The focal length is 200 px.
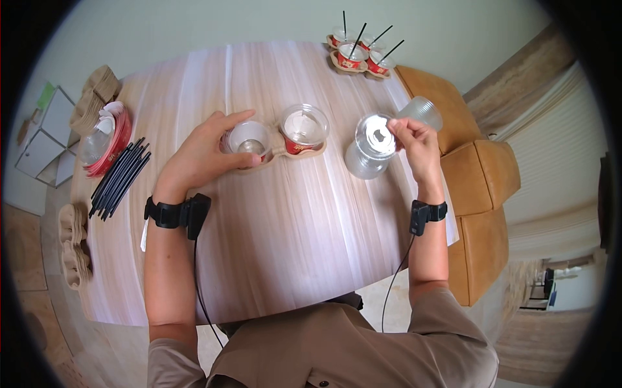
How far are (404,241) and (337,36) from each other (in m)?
0.67

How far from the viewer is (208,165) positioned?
0.26 metres

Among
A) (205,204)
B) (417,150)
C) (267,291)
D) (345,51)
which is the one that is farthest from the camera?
(345,51)

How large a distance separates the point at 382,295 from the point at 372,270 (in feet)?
2.80

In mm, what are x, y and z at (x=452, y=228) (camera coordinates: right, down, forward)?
(457, 86, 505)

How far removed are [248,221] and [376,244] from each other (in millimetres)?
290

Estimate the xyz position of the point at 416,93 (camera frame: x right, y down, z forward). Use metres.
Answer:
(0.817, -0.809, 1.174)

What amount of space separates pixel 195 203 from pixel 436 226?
432 millimetres

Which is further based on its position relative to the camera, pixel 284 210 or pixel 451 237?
pixel 451 237

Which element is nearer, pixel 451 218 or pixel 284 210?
pixel 284 210

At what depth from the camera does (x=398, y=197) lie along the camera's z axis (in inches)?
18.88

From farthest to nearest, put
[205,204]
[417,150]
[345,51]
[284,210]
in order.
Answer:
[345,51] → [284,210] → [417,150] → [205,204]

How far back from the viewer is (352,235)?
1.425 feet

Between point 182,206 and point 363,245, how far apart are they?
36.9cm

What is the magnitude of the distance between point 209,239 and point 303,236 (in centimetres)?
19.7

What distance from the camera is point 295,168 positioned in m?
0.44

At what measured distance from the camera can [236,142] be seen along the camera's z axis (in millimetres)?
359

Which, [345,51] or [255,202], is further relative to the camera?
[345,51]

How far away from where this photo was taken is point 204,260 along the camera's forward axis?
349 millimetres

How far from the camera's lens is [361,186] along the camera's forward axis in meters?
0.47

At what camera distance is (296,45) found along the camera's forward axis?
526 millimetres

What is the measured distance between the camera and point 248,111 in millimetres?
318

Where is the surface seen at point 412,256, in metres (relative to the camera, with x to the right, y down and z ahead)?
(0.233, 0.124, 0.387)
